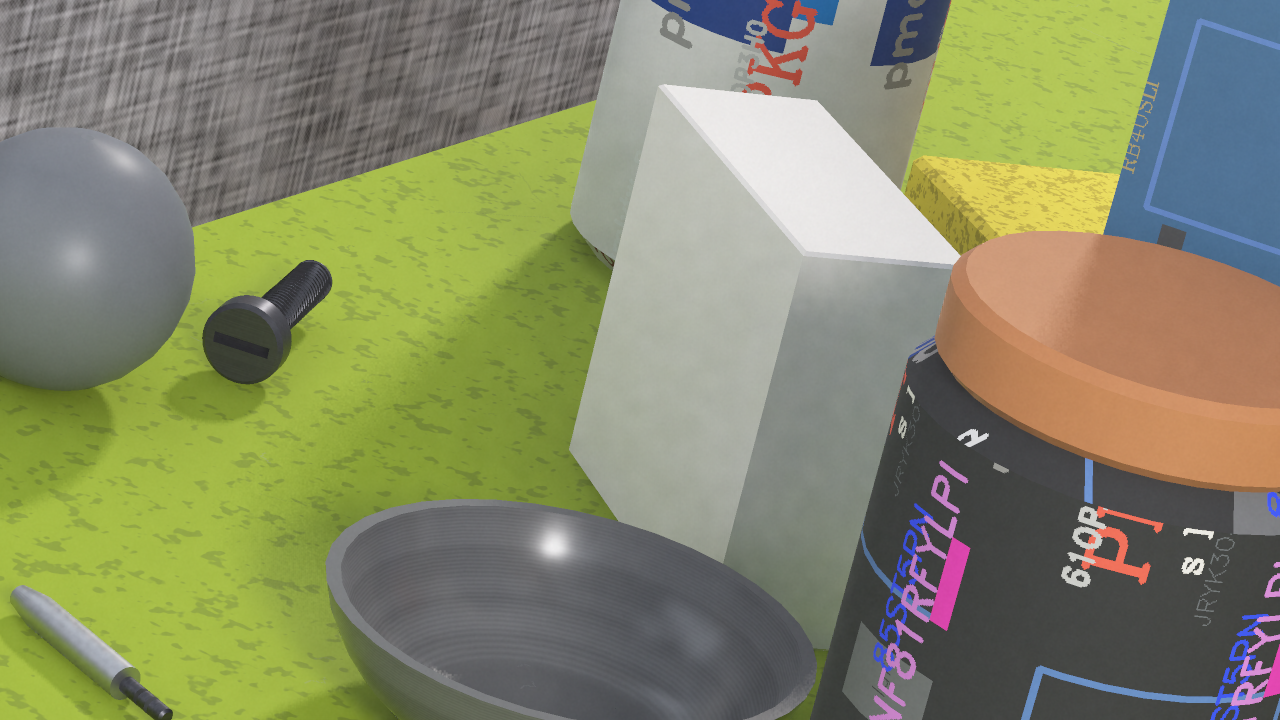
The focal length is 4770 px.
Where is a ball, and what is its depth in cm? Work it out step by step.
Position in the image: (87, 258)
Edges: (97, 131), (97, 385)
Apparent size = 385 - 131 = 254 px
Physical size ≈ 5.4 cm
Distance = focal length × physical size / apparent size = 4770 × 5.4 / 254 = 101.4 cm
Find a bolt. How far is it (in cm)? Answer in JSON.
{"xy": [263, 325], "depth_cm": 105.3}
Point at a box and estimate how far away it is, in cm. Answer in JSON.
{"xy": [757, 341], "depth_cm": 97.5}
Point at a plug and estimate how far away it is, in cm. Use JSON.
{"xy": [85, 650], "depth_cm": 91.1}
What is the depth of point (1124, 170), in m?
0.83
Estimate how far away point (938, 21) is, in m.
1.16
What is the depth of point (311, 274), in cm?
109.1
